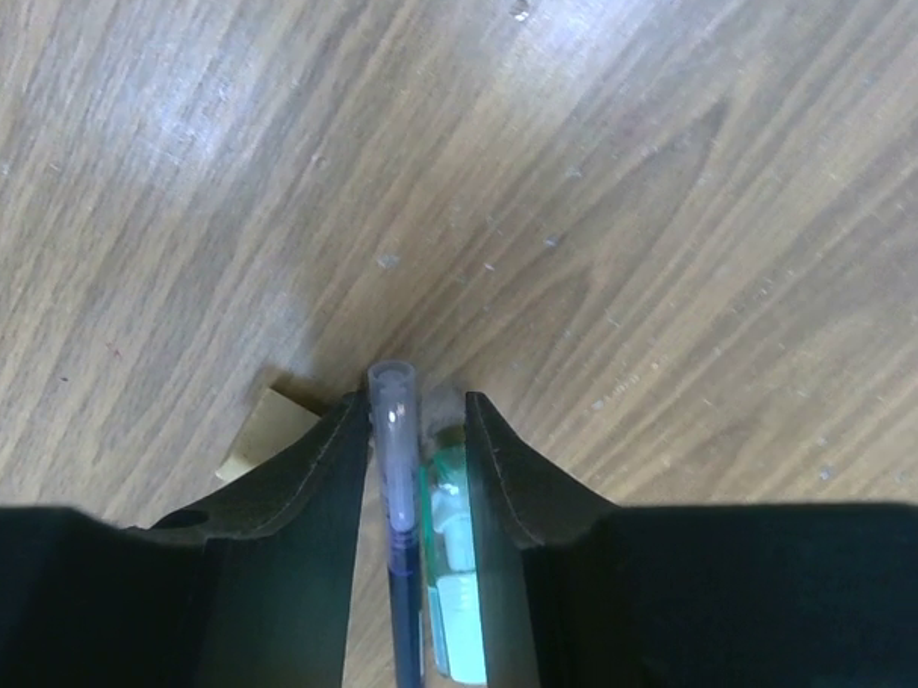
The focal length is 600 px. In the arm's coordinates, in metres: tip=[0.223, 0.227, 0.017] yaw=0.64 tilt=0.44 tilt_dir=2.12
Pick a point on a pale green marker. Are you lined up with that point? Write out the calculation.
Pale green marker: pixel (451, 555)
Going straight down, the gripper lands at: (413, 406)
Offset right in the picture ~ 0.009 m
Offset up in the picture ~ -0.044 m
Picture right, in the arm's axes = (cos(yaw), sin(yaw)) = (cos(0.64), sin(0.64)) = (0.802, 0.597)
Picture up, in the arm's axes = (-sin(yaw), cos(yaw)) = (-0.597, 0.802)
Move = offset right * picture right + offset up * picture up = 0.009 * (0.802, 0.597) + (-0.044) * (-0.597, 0.802) = (0.033, -0.030) m
New position = tip + move = (0.223, 0.227) + (0.033, -0.030) = (0.256, 0.197) m
Distance to move = sqrt(0.033**2 + (-0.030)**2) = 0.045 m
Lined up (within 0.02 m)? 0.045 >= 0.02, so no
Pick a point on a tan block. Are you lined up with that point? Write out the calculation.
Tan block: pixel (265, 430)
Going straight down, the gripper lands at: (413, 406)
Offset right in the picture ~ -0.037 m
Offset up in the picture ~ -0.005 m
Picture right, in the arm's axes = (cos(yaw), sin(yaw)) = (cos(0.64), sin(0.64)) = (0.802, 0.597)
Picture up, in the arm's axes = (-sin(yaw), cos(yaw)) = (-0.597, 0.802)
Move = offset right * picture right + offset up * picture up = -0.037 * (0.802, 0.597) + (-0.005) * (-0.597, 0.802) = (-0.027, -0.026) m
New position = tip + move = (0.223, 0.227) + (-0.027, -0.026) = (0.196, 0.201) m
Distance to move = sqrt((-0.027)**2 + (-0.026)**2) = 0.037 m
Lined up (within 0.02 m)? 0.037 >= 0.02, so no
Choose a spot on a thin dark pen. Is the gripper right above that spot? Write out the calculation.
Thin dark pen: pixel (398, 477)
Going straight down, the gripper lands at: (413, 406)
Offset right in the picture ~ -0.005 m
Offset up in the picture ~ -0.020 m
Picture right, in the arm's axes = (cos(yaw), sin(yaw)) = (cos(0.64), sin(0.64)) = (0.802, 0.597)
Picture up, in the arm's axes = (-sin(yaw), cos(yaw)) = (-0.597, 0.802)
Move = offset right * picture right + offset up * picture up = -0.005 * (0.802, 0.597) + (-0.020) * (-0.597, 0.802) = (0.008, -0.019) m
New position = tip + move = (0.223, 0.227) + (0.008, -0.019) = (0.231, 0.208) m
Distance to move = sqrt(0.008**2 + (-0.019)**2) = 0.021 m
Lined up (within 0.02 m)? 0.021 >= 0.02, so no
